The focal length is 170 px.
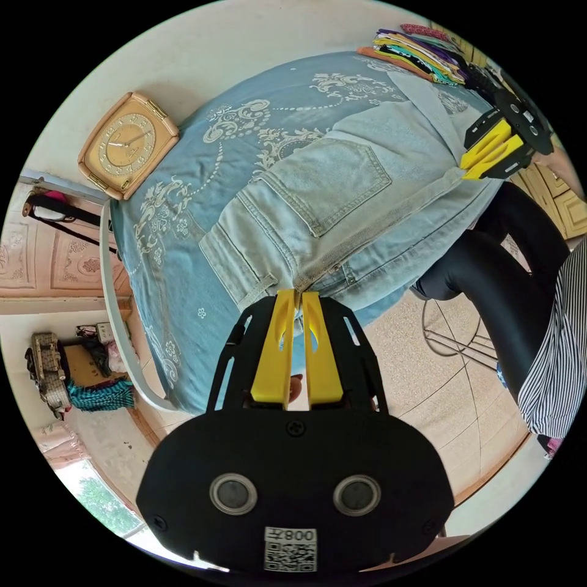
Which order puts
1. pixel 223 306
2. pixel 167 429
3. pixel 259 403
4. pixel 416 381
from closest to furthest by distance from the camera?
1. pixel 259 403
2. pixel 223 306
3. pixel 416 381
4. pixel 167 429

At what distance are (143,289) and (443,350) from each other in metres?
1.210

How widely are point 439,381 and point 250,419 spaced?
1.050 metres

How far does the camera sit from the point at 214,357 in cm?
29.1

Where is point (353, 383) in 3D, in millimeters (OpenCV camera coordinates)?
(24, 35, 65)

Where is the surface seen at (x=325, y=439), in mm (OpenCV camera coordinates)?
(9, 45, 43)

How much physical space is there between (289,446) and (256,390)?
0.087 feet

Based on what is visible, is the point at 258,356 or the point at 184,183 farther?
the point at 184,183

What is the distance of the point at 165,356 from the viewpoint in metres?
0.321

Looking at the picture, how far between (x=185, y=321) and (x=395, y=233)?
408 millimetres

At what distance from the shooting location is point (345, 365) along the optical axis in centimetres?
7.2

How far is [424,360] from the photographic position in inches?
26.55

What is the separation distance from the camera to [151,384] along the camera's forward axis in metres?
1.012

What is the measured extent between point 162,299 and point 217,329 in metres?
0.173

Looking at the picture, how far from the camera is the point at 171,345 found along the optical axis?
0.317 m

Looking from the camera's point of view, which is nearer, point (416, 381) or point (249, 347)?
point (249, 347)

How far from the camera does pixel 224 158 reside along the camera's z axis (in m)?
0.296

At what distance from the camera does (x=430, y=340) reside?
67.0 centimetres

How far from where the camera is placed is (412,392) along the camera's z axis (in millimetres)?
682

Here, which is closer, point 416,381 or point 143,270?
point 143,270

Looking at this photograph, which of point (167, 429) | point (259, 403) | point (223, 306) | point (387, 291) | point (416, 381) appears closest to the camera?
point (259, 403)

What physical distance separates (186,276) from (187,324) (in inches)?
3.82

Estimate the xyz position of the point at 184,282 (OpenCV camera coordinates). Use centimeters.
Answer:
(-23.0, -3.4, 30.9)
